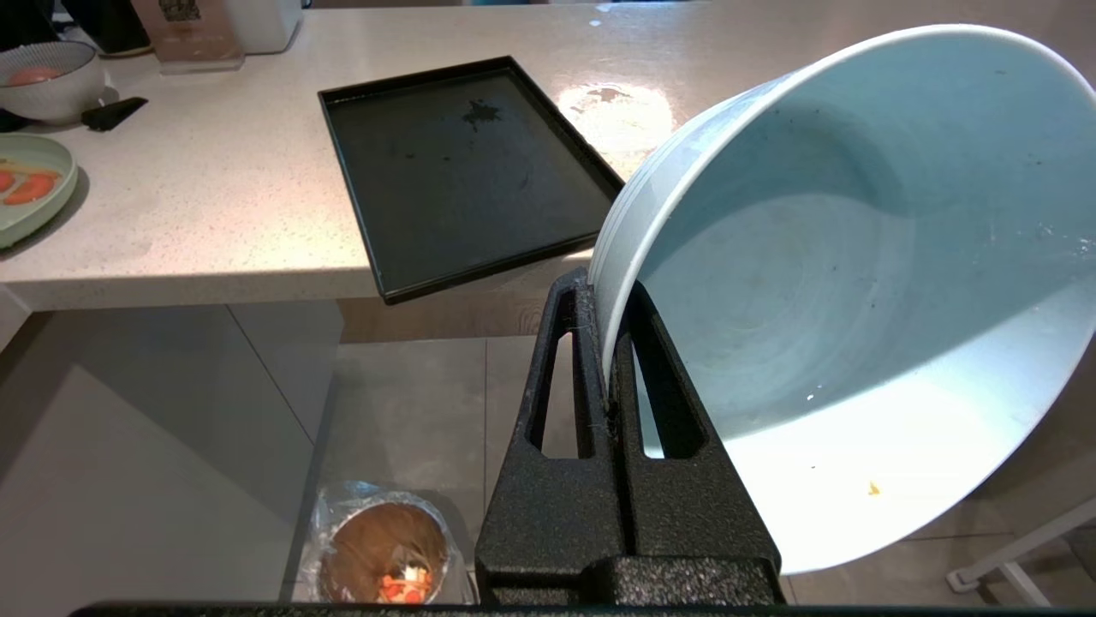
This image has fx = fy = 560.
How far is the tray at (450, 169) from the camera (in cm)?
57.9
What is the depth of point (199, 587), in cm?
75.8
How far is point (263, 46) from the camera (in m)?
0.746
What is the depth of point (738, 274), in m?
0.202
